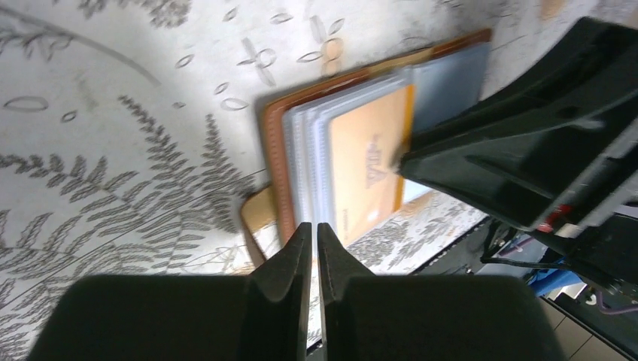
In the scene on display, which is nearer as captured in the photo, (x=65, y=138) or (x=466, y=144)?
(x=65, y=138)

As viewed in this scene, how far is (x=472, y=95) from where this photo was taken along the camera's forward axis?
0.670 ft

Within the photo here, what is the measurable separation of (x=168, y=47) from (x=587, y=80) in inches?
7.31

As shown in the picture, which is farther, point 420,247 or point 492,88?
point 420,247

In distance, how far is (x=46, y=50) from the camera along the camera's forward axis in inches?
3.30

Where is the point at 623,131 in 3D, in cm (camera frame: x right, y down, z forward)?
(13.4, -2.3, 14.2)

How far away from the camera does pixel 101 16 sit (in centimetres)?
8.7

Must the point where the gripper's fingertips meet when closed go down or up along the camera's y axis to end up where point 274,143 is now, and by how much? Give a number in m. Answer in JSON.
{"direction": "up", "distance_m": 0.036}

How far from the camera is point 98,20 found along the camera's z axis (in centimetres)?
8.7

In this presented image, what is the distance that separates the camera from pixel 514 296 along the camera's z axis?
3.3 cm

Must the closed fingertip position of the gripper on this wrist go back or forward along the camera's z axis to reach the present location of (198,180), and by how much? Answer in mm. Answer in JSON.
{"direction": "back", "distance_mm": 20}

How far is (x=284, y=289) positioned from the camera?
0.072 m

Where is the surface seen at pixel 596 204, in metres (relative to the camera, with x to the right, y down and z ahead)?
(0.139, 0.010, 0.161)

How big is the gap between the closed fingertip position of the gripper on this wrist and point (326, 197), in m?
0.016

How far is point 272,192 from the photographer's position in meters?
0.156

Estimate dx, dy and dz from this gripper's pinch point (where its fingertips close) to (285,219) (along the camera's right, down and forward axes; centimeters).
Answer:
(-1.5, -0.1, 1.3)

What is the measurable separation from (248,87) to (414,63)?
91mm

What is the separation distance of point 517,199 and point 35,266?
22.0 centimetres

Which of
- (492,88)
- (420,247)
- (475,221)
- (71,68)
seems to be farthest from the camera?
(475,221)

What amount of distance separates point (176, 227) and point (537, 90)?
0.615 ft

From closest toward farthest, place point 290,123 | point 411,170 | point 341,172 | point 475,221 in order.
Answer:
point 290,123 → point 341,172 → point 411,170 → point 475,221

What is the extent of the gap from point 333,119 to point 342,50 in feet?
0.101

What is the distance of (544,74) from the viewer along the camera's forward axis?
0.545 feet

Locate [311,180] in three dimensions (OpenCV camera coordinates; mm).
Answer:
(-4, -2, 149)

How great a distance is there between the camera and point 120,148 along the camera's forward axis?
0.349ft

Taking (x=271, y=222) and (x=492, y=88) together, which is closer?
(x=271, y=222)

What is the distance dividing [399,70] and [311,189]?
0.245 feet
